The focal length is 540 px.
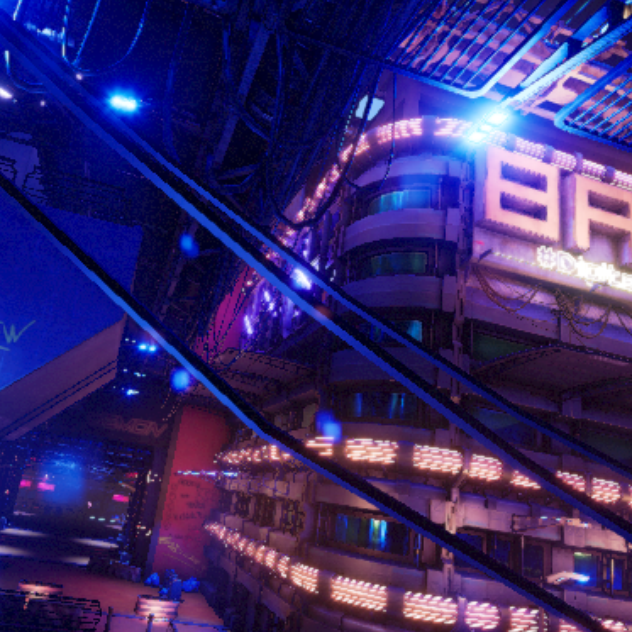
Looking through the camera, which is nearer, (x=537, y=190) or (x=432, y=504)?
(x=432, y=504)

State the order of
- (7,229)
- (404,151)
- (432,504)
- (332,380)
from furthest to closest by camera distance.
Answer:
(404,151)
(332,380)
(432,504)
(7,229)

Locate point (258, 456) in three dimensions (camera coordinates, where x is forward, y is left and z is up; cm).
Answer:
(2859, 319, -751)

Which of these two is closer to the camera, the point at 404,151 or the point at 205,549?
the point at 404,151

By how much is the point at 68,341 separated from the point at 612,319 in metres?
21.6

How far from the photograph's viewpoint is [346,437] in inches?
792

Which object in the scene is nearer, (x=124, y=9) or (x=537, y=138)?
(x=124, y=9)

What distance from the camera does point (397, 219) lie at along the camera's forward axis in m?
23.2

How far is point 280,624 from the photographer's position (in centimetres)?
2209

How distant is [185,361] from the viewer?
1.12 metres

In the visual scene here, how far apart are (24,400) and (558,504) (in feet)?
63.3

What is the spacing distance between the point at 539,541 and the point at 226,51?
68.0 feet

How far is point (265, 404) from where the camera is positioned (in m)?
31.7

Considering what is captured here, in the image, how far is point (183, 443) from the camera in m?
39.5

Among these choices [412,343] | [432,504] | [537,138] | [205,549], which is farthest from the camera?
[205,549]

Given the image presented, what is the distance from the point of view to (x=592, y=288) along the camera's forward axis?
2325 cm

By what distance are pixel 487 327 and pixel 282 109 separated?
1776cm

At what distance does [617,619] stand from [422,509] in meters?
7.89

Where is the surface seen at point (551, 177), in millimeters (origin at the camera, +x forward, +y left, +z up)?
(23290, -9280, 5566)

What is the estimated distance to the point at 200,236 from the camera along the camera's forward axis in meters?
17.0

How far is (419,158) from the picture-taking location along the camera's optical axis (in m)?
24.1

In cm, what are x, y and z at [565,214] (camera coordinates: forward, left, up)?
(2367, -996, 412)

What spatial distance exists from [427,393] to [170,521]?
40.8 metres
